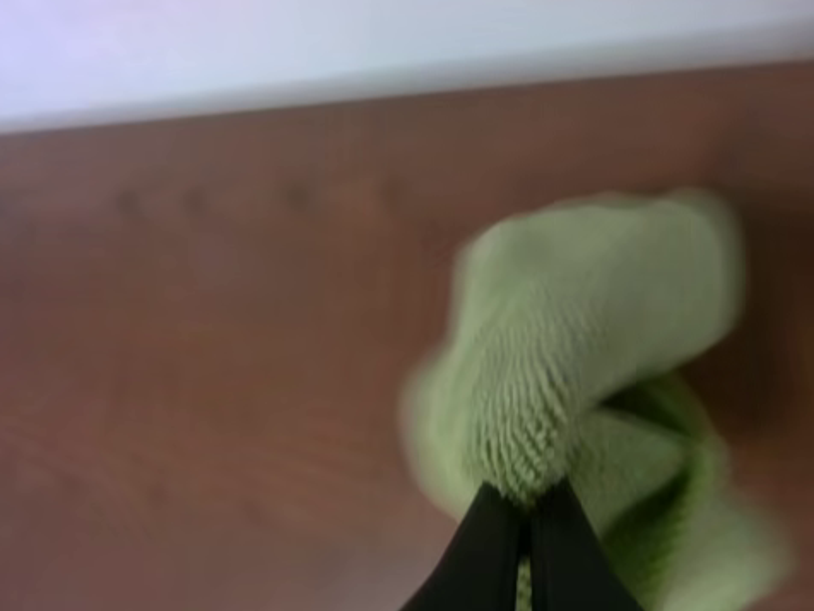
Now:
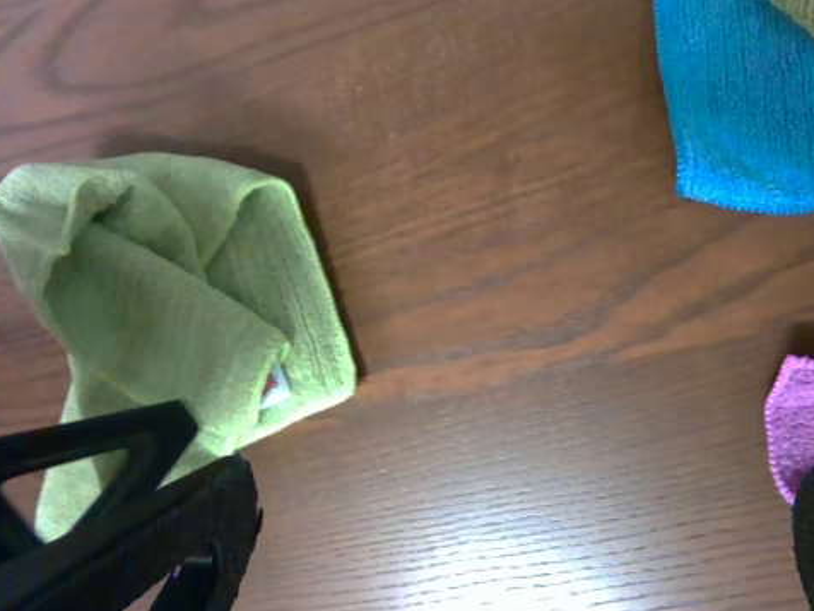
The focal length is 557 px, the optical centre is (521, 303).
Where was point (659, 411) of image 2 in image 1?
out of view
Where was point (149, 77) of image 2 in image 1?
[469, 201]
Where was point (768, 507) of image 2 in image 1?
out of view
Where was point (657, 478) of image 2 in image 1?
out of view
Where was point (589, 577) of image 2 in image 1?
out of view
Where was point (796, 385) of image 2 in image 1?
out of view
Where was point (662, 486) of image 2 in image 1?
out of view
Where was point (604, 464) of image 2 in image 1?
out of view
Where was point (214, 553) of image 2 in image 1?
on the gripper
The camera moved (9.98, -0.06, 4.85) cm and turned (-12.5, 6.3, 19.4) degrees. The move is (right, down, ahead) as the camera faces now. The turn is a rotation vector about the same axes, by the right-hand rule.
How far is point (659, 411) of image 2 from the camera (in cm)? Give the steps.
Same point in image 1: out of view, so can't triangulate
Depth by eye ~ 24.2 cm
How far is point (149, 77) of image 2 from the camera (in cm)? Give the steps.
Same point in image 1: (469, 201)
Lens distortion: small
Corrected for the turn = (469, 201) rotated by (12.5, -6.3, -19.4) degrees = (347, 103)
Shift in x = 347 - 149 = 198 px
Pixels from centre = 347 - 521 = -174 px
Depth = (focal length * move right - pixels from centre * move ahead) / shift = (557 * 9.98 - (-174) * 4.85) / 198 = (5558.86 - (-843.9)) / 198 = 6402.76 / 198 = 32.3 cm
